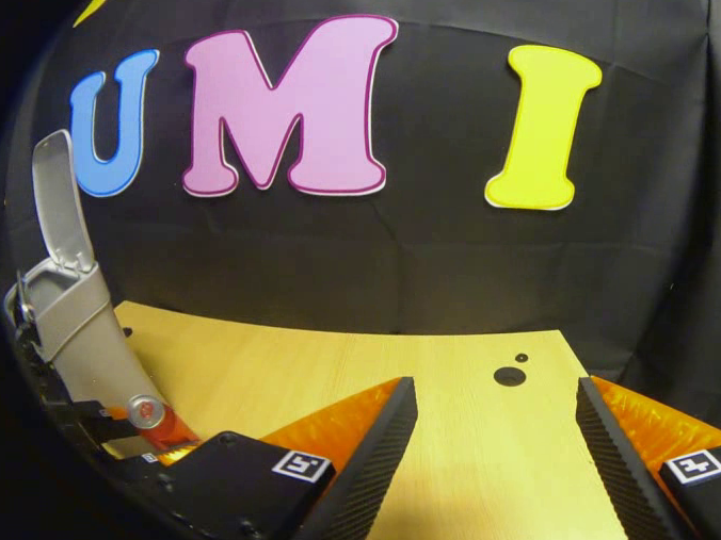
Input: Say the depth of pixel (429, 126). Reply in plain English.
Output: Relative to the camera, pixel (429, 126) sits at a depth of 46 cm.
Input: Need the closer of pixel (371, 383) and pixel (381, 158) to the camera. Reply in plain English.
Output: Comparing pixel (371, 383) and pixel (381, 158), the smaller distance from the camera belongs to pixel (381, 158).
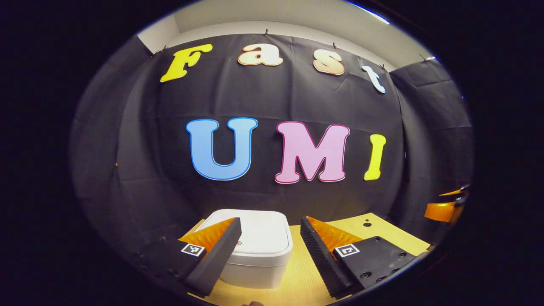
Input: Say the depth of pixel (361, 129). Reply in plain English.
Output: Relative to the camera, pixel (361, 129) sits at a depth of 59 cm.
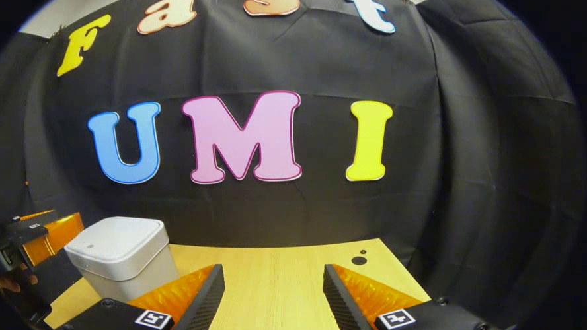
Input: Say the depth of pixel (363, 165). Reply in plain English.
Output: Relative to the camera, pixel (363, 165) sits at a depth of 72 cm.
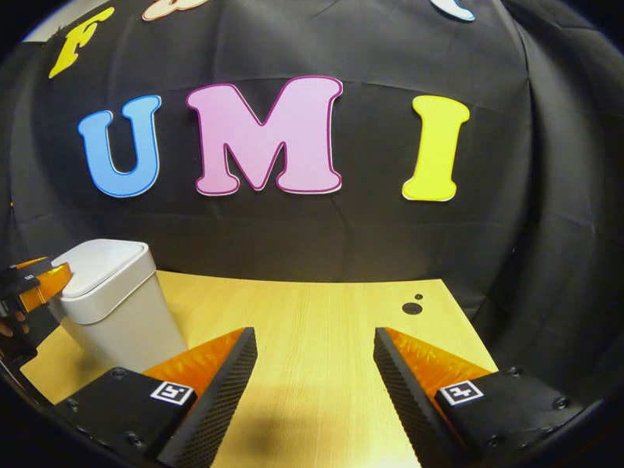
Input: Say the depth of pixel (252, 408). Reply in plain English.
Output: Relative to the camera, pixel (252, 408) sits at a depth of 35 cm.
